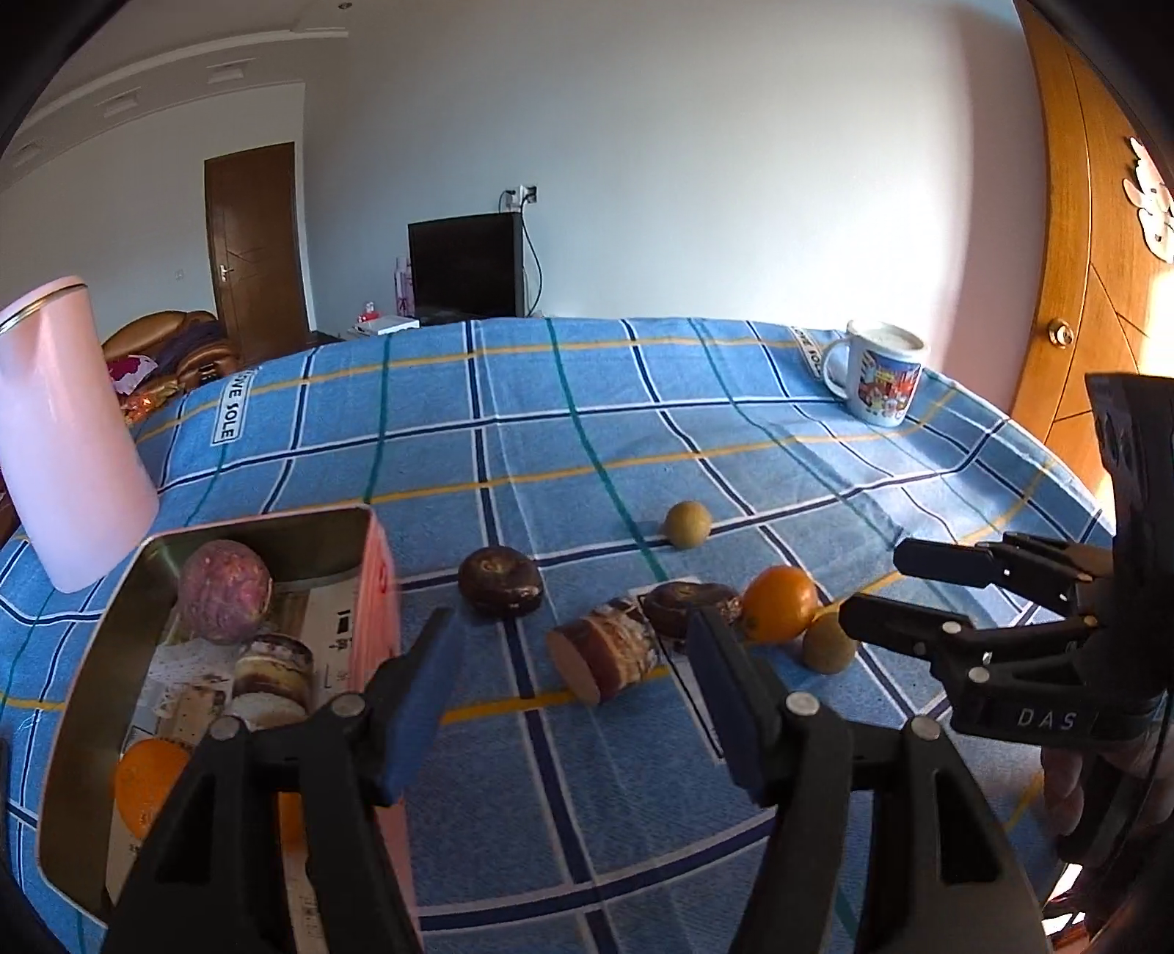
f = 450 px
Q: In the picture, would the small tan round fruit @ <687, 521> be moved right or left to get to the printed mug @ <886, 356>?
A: Right.
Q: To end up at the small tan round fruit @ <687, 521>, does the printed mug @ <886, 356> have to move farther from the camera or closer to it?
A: Closer.
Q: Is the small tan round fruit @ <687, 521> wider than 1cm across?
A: Yep.
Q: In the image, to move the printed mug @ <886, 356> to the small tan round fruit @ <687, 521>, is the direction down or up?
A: Down.
